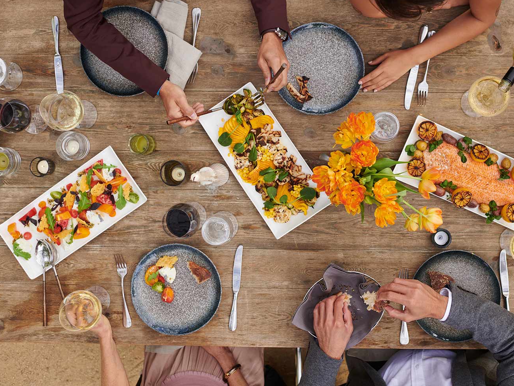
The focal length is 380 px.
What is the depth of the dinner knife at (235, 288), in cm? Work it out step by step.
Opposite edges: (239, 245), (232, 331)
Actual span across the view ~ 29.6 cm
Span in pixels = sqrt((239 - 232)**2 + (331 - 245)**2) = 86 px
Distance from the camera = focal length * actual span / span in pixels = 380 * 29.6 / 86 = 130.8 cm
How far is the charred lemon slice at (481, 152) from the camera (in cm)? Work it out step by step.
Opposite edges: (469, 152), (489, 152)
Actual span across the view ~ 6.5 cm
Span in pixels = 489 - 469 = 20 px
Distance from the camera = focal length * actual span / span in pixels = 380 * 6.5 / 20 = 123.5 cm
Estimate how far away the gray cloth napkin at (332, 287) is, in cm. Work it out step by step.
Opposite edges: (353, 271), (314, 337)
Actual span across the view ~ 25.8 cm
Span in pixels = sqrt((353 - 314)**2 + (337 - 271)**2) = 77 px
Distance from the camera = focal length * actual span / span in pixels = 380 * 25.8 / 77 = 127.3 cm
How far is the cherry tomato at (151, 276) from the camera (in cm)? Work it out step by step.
Opposite edges: (153, 265), (152, 286)
Actual span across the view ~ 7.1 cm
Span in pixels = sqrt((153 - 152)**2 + (286 - 265)**2) = 21 px
Distance from the camera = focal length * actual span / span in pixels = 380 * 7.1 / 21 = 128.5 cm
